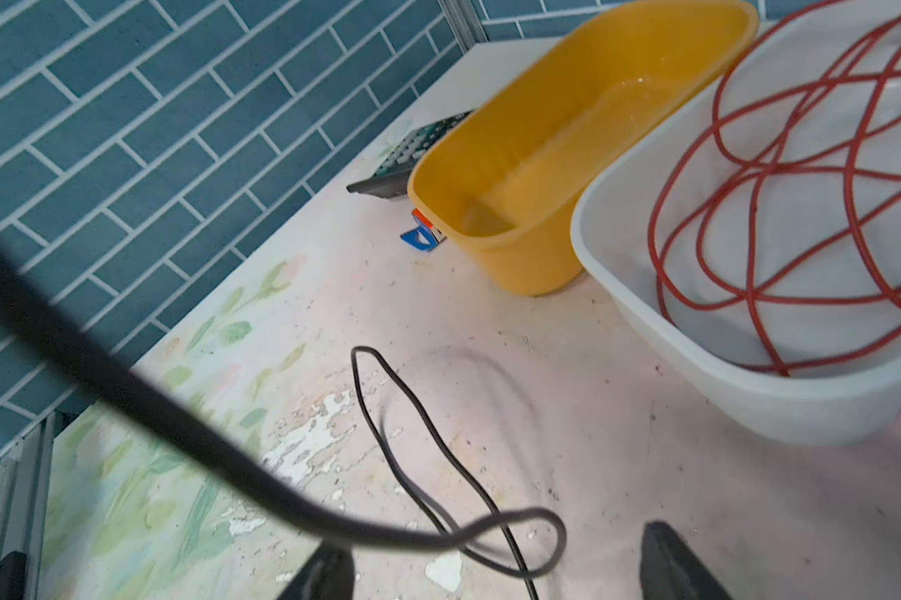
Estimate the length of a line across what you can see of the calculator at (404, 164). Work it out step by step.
Actual size ≈ 13.9 cm
Edge pixels: (371, 194), (466, 111)
Apparent size = sqrt((466 - 371)^2 + (194 - 111)^2) = 126 px
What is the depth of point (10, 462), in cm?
52.7
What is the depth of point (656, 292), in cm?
27.1
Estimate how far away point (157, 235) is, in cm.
57.2
